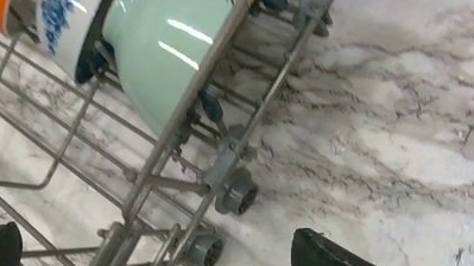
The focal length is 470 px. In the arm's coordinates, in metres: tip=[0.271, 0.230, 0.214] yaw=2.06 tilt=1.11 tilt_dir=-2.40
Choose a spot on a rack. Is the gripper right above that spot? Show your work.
Rack: pixel (165, 206)
Spot straight below the gripper: (294, 251)
Gap right in the image ≈ -0.100 m
Gap up in the image ≈ 0.037 m
Image right, in the arm's axes = (cos(yaw), sin(yaw)) = (cos(2.06), sin(2.06)) = (-0.470, 0.883)
Image up, in the arm's axes = (-sin(yaw), cos(yaw)) = (-0.883, -0.470)
Move = gap right × image right + gap up × image up = -0.100 × (-0.470, 0.883) + 0.037 × (-0.883, -0.470) = (0.014, -0.106) m
Goal = tip + move = (0.271, 0.230) + (0.014, -0.106) = (0.285, 0.124) m
Length of the move = √(0.014² + (-0.106)²) = 0.107 m
Lined up (within 0.02 m)? 0.107 ≥ 0.02, so no
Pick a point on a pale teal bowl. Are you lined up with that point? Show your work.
Pale teal bowl: pixel (165, 16)
Spot straight below the gripper: (294, 251)
Gap right in the image ≈ -0.026 m
Gap up in the image ≈ 0.115 m
Image right, in the arm's axes = (cos(yaw), sin(yaw)) = (cos(2.06), sin(2.06)) = (-0.470, 0.883)
Image up, in the arm's axes = (-sin(yaw), cos(yaw)) = (-0.883, -0.470)
Move = gap right × image right + gap up × image up = -0.026 × (-0.470, 0.883) + 0.115 × (-0.883, -0.470) = (-0.089, -0.077) m
Goal = tip + move = (0.271, 0.230) + (-0.089, -0.077) = (0.182, 0.153) m
Length of the move = √((-0.089)² + (-0.077)²) = 0.118 m
Lined up (within 0.02 m)? 0.118 ≥ 0.02, so no
